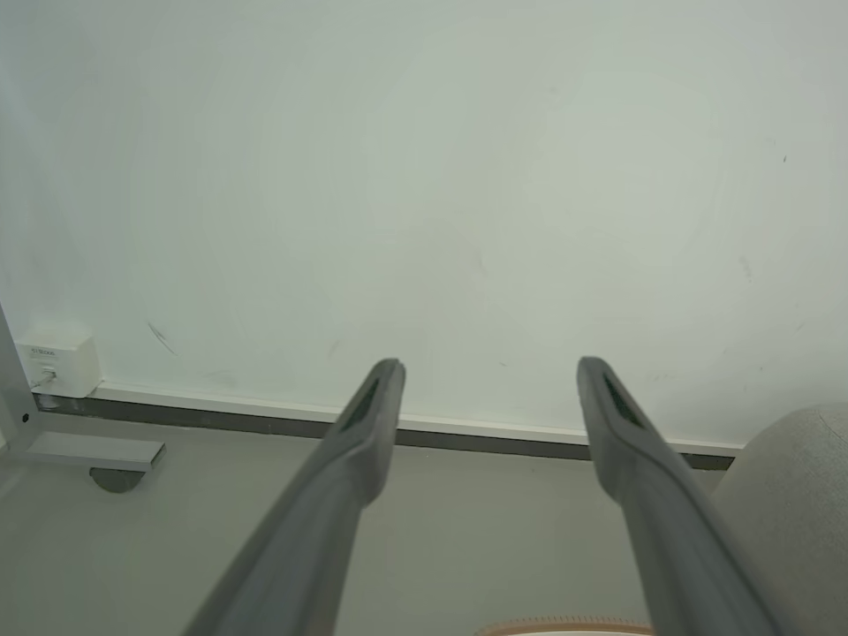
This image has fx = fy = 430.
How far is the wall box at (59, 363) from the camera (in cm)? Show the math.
True span ≈ 10.9 cm
Edges: (51, 326), (67, 396)
Span in pixels = √((67 − 51)² + (396 − 326)²) = 72 px
Distance = focal length × true span ÷ span in pixels = 430 × 10.9 ÷ 72 = 65.1 cm
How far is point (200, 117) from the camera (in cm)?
52.6
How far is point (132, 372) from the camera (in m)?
0.687
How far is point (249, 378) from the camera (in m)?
0.712
